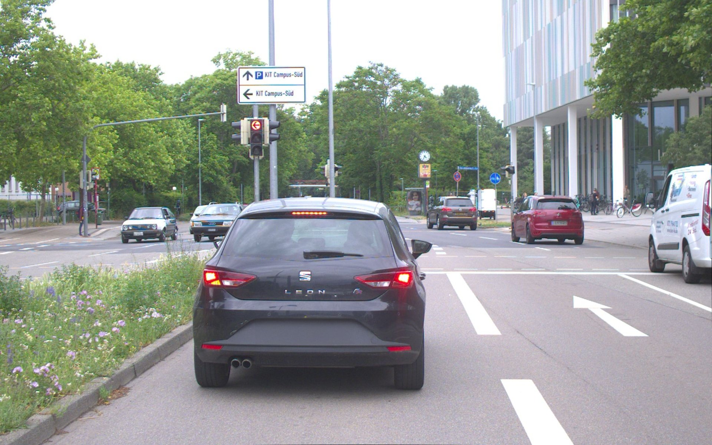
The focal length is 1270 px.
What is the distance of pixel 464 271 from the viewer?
2356cm

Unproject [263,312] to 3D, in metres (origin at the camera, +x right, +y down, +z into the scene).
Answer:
(-0.62, 0.64, 8.72)

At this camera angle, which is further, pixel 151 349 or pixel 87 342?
pixel 151 349

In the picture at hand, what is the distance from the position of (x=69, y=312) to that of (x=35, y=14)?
52939mm

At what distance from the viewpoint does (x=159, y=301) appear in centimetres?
1307

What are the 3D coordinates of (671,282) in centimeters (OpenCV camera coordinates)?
(529, 107, 2116)

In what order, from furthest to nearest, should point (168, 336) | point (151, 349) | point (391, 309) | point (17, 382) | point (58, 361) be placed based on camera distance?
1. point (168, 336)
2. point (151, 349)
3. point (58, 361)
4. point (391, 309)
5. point (17, 382)

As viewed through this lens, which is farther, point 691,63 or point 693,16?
point 691,63

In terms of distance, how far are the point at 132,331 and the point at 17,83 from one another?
53840 mm

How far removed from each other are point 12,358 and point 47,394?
206cm

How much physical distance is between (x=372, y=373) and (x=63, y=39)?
54.0 metres

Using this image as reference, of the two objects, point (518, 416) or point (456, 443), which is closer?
point (456, 443)

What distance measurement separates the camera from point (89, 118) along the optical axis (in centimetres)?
6438

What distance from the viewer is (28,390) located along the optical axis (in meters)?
8.43

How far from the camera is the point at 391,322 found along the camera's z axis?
344 inches

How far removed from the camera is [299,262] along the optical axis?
866 centimetres

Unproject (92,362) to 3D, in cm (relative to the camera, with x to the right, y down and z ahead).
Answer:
(-199, 109, 967)

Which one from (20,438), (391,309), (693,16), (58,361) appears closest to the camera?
(20,438)

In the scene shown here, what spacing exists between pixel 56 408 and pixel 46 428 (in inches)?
21.7

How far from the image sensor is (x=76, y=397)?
8598mm

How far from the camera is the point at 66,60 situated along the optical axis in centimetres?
6015

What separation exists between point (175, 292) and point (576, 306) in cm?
530

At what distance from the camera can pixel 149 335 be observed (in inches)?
446
